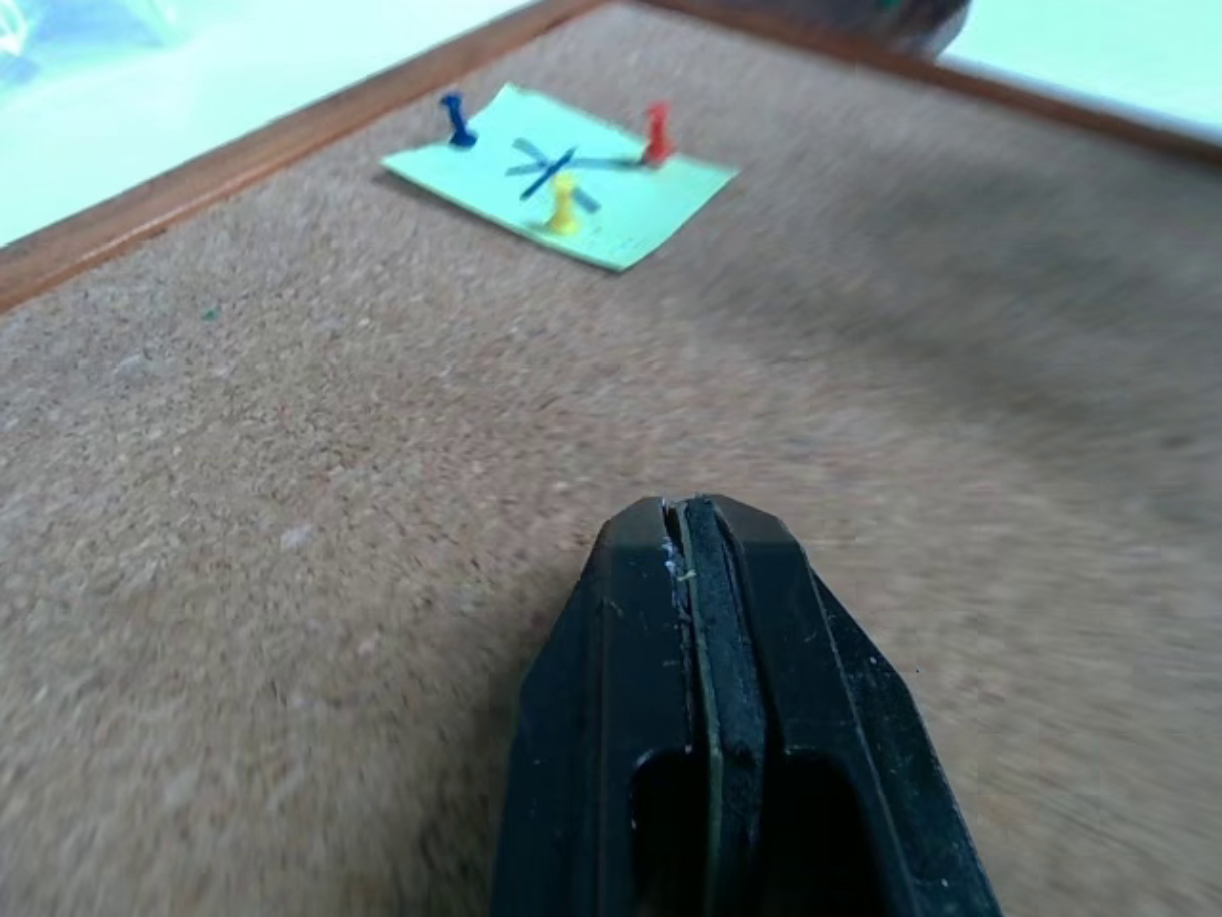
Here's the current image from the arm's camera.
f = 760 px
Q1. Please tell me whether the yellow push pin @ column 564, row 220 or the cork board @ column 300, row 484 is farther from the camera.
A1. The yellow push pin.

